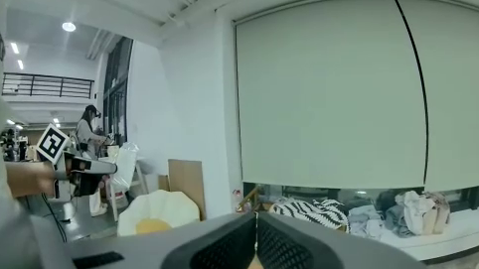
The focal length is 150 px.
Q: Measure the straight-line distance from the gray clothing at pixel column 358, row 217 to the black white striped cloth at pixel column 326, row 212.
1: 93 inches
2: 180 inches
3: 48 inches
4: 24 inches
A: 4: 24 inches
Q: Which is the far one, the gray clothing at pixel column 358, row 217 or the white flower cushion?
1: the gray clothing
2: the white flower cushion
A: 2: the white flower cushion
